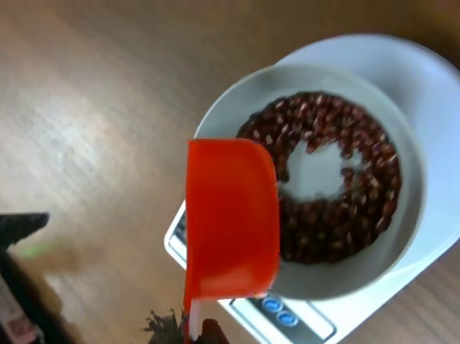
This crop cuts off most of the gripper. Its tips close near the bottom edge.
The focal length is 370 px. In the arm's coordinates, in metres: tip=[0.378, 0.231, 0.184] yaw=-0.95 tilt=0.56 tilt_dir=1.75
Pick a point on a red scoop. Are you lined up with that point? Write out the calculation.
Red scoop: at (231, 214)
Going straight down, the gripper lands at: (315, 221)
Error right in the image ≈ -0.001 m
Error up in the image ≈ 0.028 m
Image right, in the arm's axes = (cos(yaw), sin(yaw)) = (cos(-0.95), sin(-0.95)) = (0.582, -0.813)
Image up, in the arm's axes = (-sin(yaw), cos(yaw)) = (0.813, 0.582)
Move = error right * image right + error up * image up = -0.001 * (0.582, -0.813) + 0.028 * (0.813, 0.582) = (0.022, 0.017) m
New position = tip + move = (0.378, 0.231) + (0.022, 0.017) = (0.400, 0.248) m
Distance to move = sqrt(0.022^2 + 0.017^2) = 0.028 m
Lined up (within 0.02 m)? 0.028 >= 0.02, so no
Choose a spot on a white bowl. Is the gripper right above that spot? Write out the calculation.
White bowl: at (321, 170)
Going straight down, the gripper lands at: (315, 221)
Error right in the image ≈ 0.000 m
Error up in the image ≈ 0.029 m
Image right, in the arm's axes = (cos(yaw), sin(yaw)) = (cos(-0.95), sin(-0.95)) = (0.582, -0.813)
Image up, in the arm's axes = (-sin(yaw), cos(yaw)) = (0.813, 0.582)
Move = error right * image right + error up * image up = 0.000 * (0.582, -0.813) + 0.029 * (0.813, 0.582) = (0.024, 0.017) m
New position = tip + move = (0.378, 0.231) + (0.024, 0.017) = (0.402, 0.248) m
Distance to move = sqrt(0.024^2 + 0.017^2) = 0.029 m
Lined up (within 0.02 m)? 0.029 >= 0.02, so no
